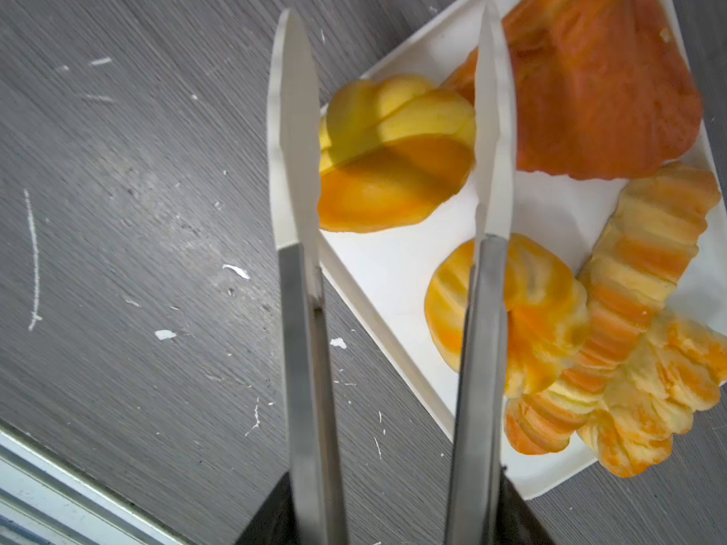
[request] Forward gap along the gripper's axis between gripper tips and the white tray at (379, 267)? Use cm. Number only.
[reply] 14.5
